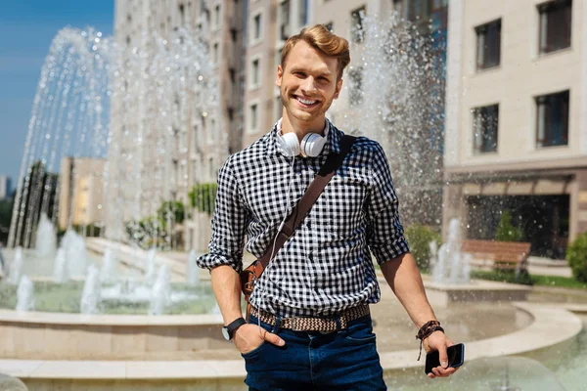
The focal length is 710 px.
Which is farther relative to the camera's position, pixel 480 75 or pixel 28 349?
pixel 480 75

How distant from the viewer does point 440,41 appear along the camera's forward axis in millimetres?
22734

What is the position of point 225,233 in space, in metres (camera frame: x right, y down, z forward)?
(-0.19, 0.10, 1.96)

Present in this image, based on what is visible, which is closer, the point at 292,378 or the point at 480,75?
the point at 292,378

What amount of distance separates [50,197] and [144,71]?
133 feet

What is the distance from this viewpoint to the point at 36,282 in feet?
36.9

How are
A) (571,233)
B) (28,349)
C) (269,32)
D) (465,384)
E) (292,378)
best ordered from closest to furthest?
(292,378), (465,384), (28,349), (571,233), (269,32)

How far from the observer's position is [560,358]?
236 inches

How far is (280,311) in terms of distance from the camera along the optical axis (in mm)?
1835

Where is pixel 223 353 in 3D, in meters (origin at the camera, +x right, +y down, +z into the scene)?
(-0.62, 1.40, 6.33)

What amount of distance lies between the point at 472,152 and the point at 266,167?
66.6 feet

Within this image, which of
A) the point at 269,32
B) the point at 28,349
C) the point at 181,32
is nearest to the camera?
the point at 28,349

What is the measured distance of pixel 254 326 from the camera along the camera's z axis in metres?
1.82

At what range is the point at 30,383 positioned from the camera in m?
4.78

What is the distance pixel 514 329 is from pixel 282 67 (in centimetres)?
653

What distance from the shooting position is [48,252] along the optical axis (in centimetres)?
2777

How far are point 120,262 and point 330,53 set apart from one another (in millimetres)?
19202

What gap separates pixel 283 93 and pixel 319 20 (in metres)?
27.8

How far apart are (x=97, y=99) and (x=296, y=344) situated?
25947 mm

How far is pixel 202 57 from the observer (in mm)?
27875

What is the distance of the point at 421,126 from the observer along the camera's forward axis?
1366cm

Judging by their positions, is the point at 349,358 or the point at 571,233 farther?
the point at 571,233

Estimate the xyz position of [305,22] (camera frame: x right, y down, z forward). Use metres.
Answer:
(0.52, -7.38, 30.47)
